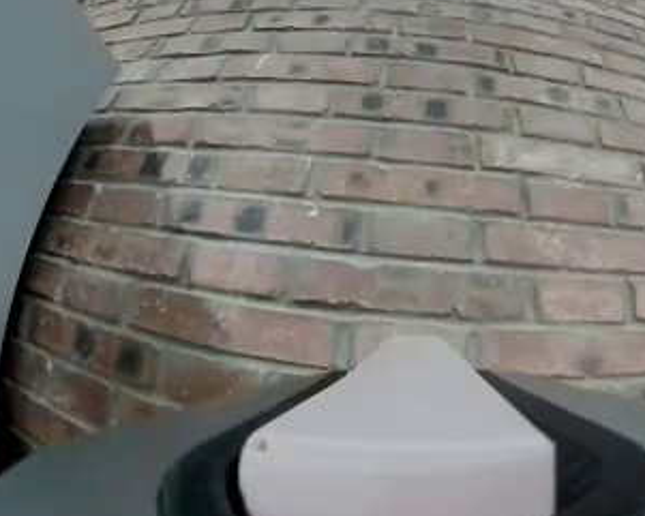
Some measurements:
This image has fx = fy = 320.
Is the folder located at (403, 480) in excess of 3 inches from the lens? (yes/no) -> No.
Quick one: depth of the spot at (429, 9), in inches? -> 16.8
Of the two, the spot at (356, 339) and the spot at (418, 118), which one is farther back? -> spot at (418, 118)
Quick check: how far is the folder located at (403, 480) from the spot at (200, 3), in inches? -> 29.9
Let me check the distance from the spot at (418, 118) to the spot at (643, 223). (in inches) -> 12.6
Distance between the spot at (356, 339) and the spot at (208, 251) please
(in inches) -> 7.3
What is the depth value of the spot at (208, 251), in inches? -> 14.3
Estimate depth: the spot at (200, 3). (in inches) -> 20.7
